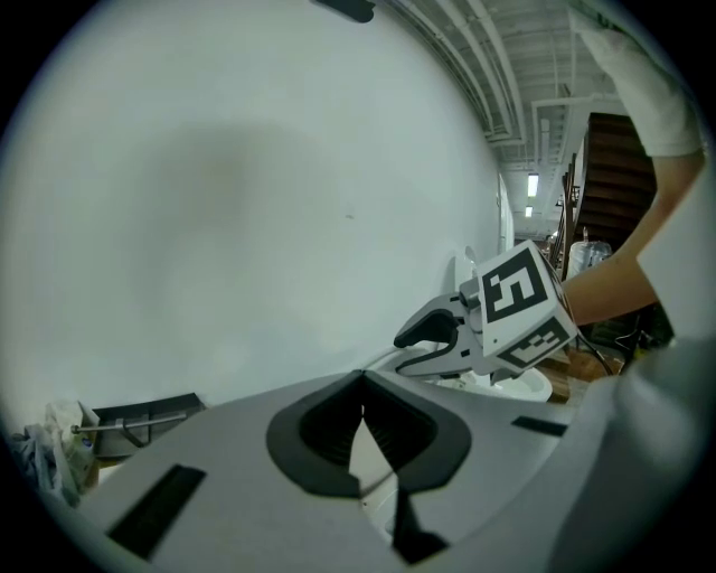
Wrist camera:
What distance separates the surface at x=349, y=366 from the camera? Approximately 48.2 centimeters.
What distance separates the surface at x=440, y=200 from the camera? Approximately 70.4 centimeters.
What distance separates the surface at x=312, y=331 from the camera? Approximately 38.9 centimeters.
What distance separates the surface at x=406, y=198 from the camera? Approximately 54.2 centimeters.
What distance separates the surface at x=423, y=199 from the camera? Approximately 60.9 centimeters.
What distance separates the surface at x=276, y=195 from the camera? Approximately 29.4 centimeters.
